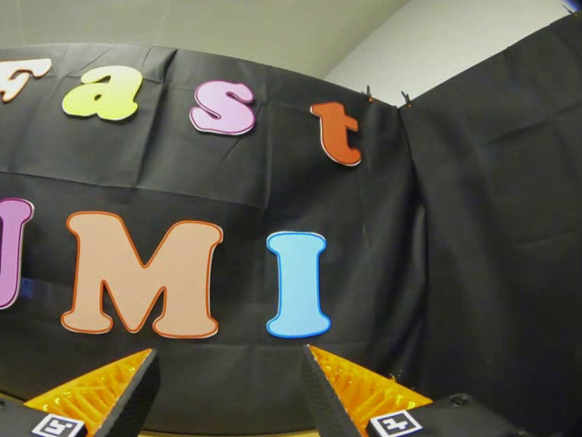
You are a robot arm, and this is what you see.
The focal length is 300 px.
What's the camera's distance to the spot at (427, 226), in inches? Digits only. 40.8
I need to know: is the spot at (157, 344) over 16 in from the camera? Yes
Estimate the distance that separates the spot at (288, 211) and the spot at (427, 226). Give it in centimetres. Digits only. 58.3
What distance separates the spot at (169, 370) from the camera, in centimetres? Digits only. 54.1
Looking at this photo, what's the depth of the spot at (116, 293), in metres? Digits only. 0.529
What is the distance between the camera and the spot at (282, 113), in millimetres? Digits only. 922
